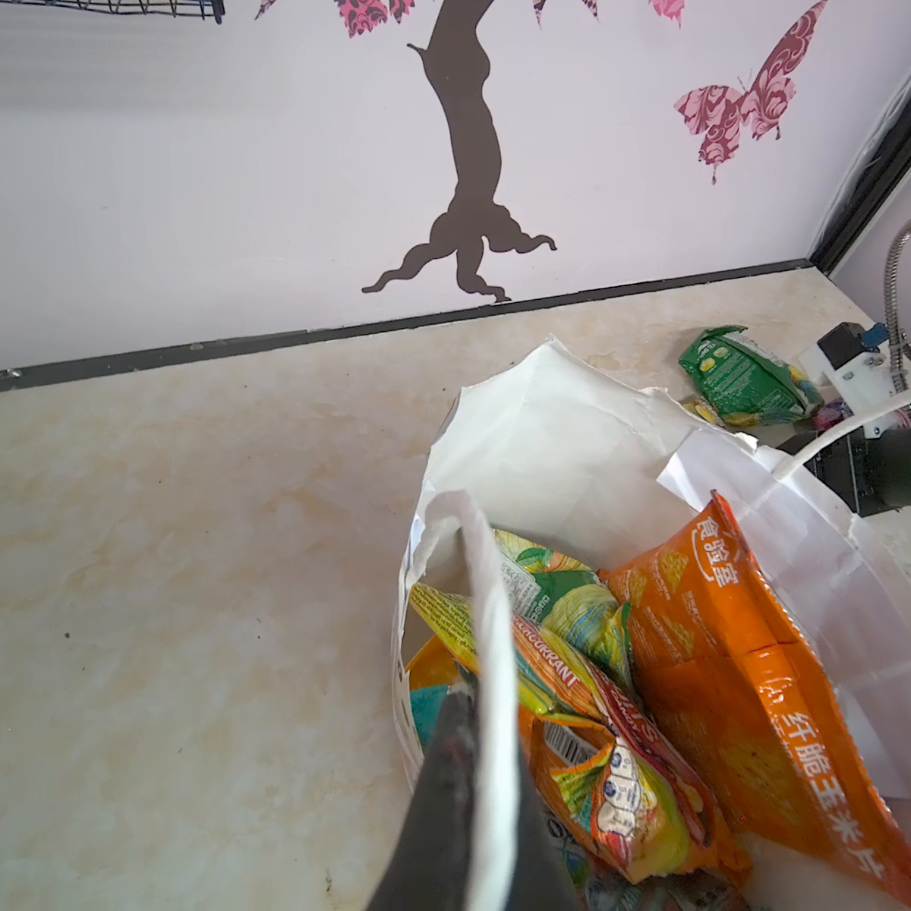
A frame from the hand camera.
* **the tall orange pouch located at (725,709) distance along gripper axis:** 81 mm.
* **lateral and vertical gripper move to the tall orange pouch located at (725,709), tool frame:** 110 mm right; 105 mm down.
